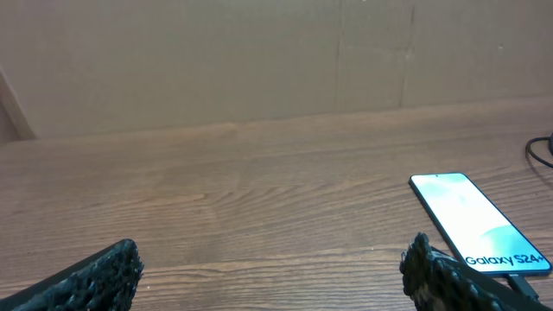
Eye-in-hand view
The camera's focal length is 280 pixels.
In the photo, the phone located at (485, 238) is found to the right of the gripper.
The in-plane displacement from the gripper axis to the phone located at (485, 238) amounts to 21.7 centimetres to the right and 13.2 centimetres down.
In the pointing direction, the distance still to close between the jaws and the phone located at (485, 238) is 15.1 centimetres.
